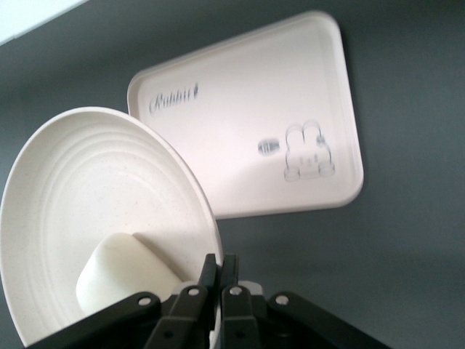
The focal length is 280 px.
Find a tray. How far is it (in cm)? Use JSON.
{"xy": [254, 131], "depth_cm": 35.3}
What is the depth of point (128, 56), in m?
0.425
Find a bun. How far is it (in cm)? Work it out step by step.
Pixel: (120, 280)
Endpoints: (79, 279), (162, 261)
Size in pixels = √((162 − 79)² + (279 − 261)²) = 85 px
Physical size ≈ 5.2 cm
Distance = focal length × physical size ÷ size in pixels = 280 × 5.2 ÷ 85 = 17.1 cm
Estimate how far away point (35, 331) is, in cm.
20.3
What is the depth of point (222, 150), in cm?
37.0
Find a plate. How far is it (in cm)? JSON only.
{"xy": [95, 182], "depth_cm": 19.5}
